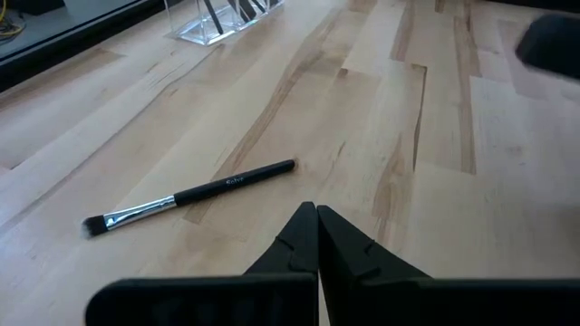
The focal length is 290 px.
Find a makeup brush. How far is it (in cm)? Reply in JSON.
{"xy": [100, 225], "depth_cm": 17.0}
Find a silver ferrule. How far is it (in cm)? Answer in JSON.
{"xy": [118, 218], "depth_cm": 17.5}
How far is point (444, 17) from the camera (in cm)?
42.5
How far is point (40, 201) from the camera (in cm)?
18.5
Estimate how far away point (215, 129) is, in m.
0.238
